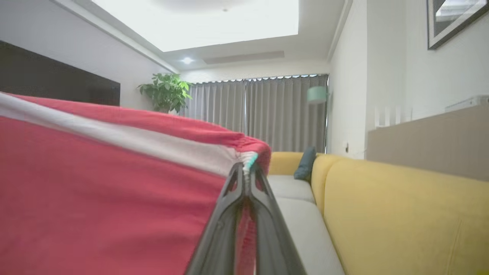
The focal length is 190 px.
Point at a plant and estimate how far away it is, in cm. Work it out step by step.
Location: (167, 91)
Endpoints: (154, 74), (181, 107)
Size in pixels = sqrt((181 - 154)^2 + (107 - 74)^2) = 43 px
Real size ≈ 69.9 cm
Depth = focal length * real size / size in pixels = 190 * 69.9 / 43 = 308.9 cm
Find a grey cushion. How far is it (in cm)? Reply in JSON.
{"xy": [301, 214], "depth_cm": 106.8}
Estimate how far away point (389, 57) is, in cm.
142.9
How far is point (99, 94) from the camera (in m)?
2.32
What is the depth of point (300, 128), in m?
3.55
